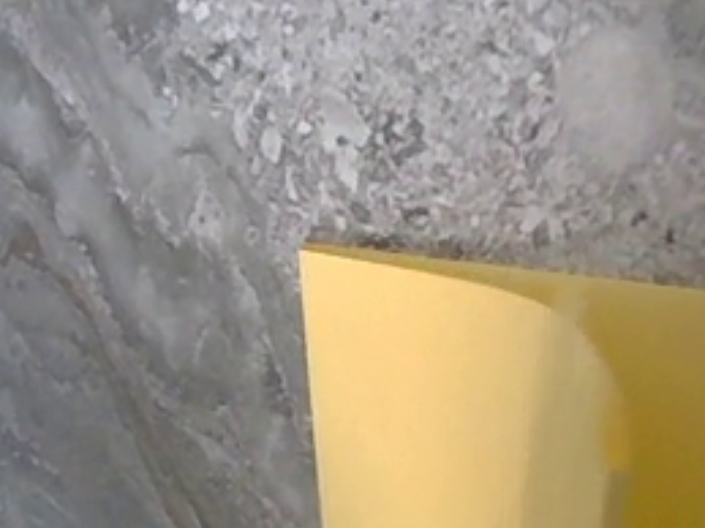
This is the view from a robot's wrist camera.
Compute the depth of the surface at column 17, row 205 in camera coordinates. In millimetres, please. Approx. 176 millimeters
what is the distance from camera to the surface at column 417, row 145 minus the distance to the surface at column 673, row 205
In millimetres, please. Approx. 22 millimeters
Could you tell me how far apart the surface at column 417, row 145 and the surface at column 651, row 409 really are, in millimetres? Approx. 36 millimeters
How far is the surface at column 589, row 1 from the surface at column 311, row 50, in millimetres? Approx. 37 millimeters
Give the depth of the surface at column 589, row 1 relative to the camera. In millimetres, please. Approx. 90 millimeters
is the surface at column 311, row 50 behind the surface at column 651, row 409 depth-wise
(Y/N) Y
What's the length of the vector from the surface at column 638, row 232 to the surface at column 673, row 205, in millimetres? Approx. 4 millimeters
